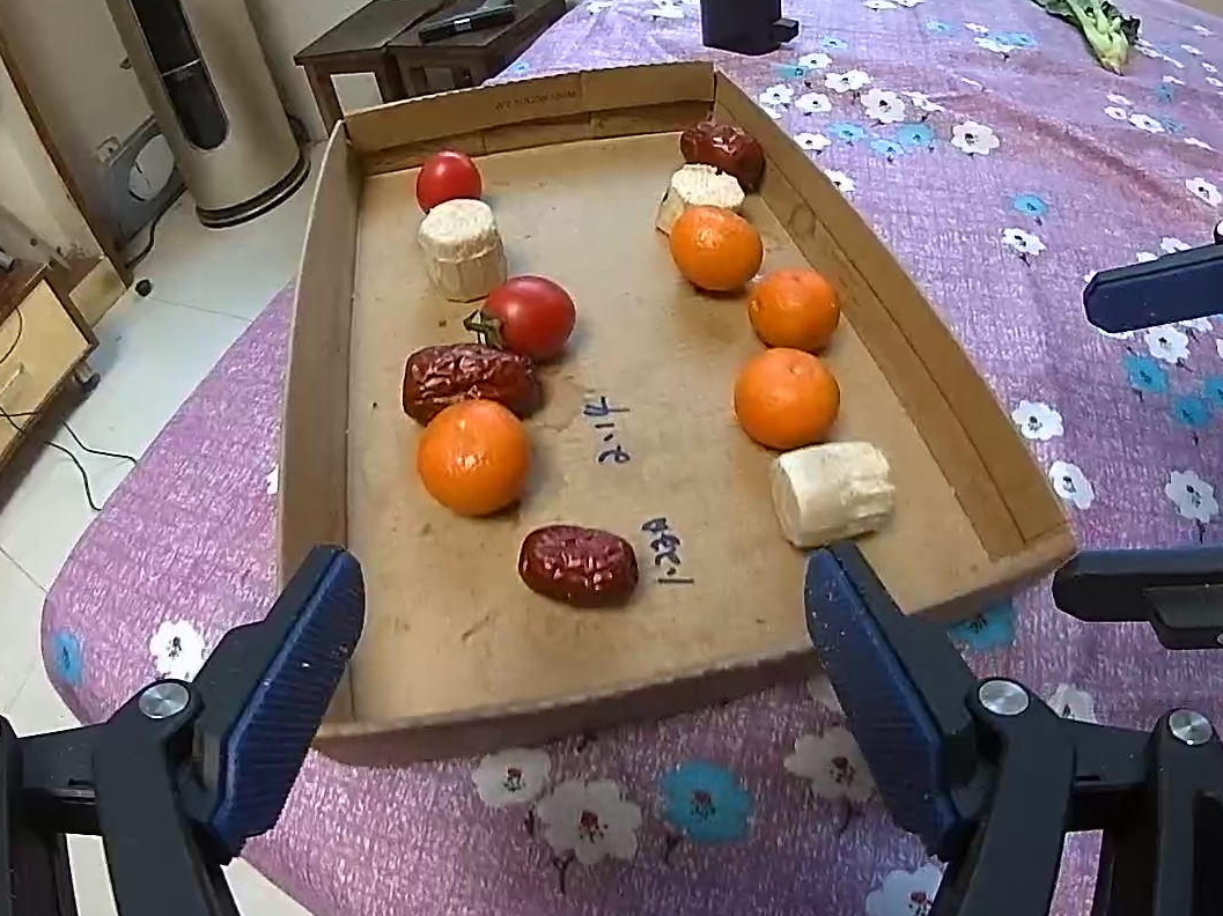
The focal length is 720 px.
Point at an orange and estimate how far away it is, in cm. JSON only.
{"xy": [473, 453], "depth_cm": 19.8}
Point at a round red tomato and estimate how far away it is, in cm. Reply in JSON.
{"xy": [531, 318], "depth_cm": 23.7}
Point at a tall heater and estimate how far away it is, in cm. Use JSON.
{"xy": [222, 140], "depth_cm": 170.7}
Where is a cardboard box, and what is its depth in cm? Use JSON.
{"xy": [466, 663], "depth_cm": 18.1}
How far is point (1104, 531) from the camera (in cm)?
18.5
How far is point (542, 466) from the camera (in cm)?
22.4
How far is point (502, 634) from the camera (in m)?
0.186
